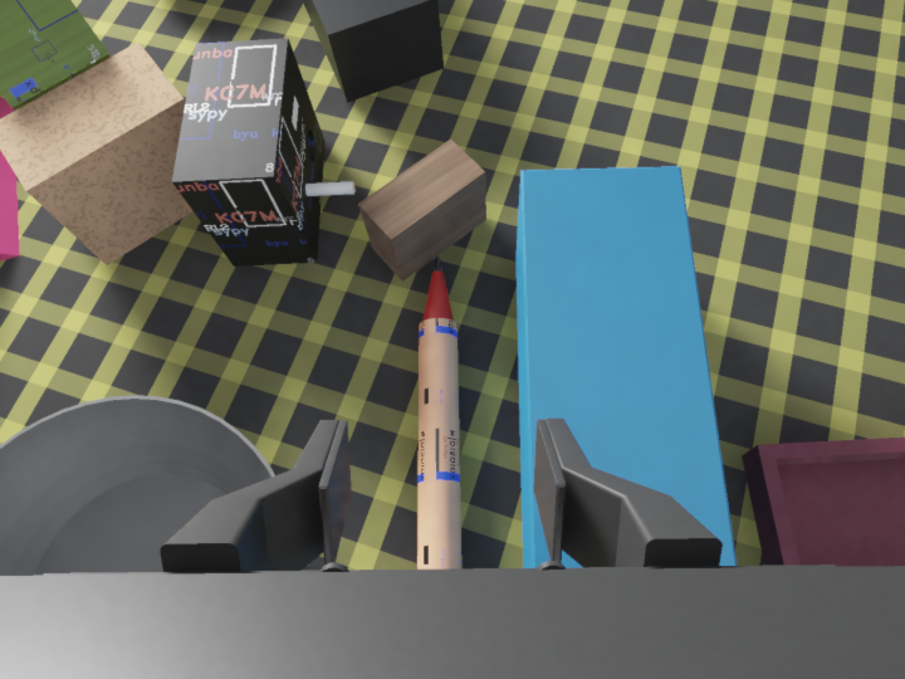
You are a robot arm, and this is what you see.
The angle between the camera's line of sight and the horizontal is 67°.
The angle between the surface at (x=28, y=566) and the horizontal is 54°.
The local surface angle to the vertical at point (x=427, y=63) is 0°.
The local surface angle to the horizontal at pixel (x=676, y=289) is 0°.
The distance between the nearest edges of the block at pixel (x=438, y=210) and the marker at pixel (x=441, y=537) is 0.004 m.
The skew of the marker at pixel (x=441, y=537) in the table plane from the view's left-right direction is 89°.
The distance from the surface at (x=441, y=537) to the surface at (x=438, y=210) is 0.131 m.
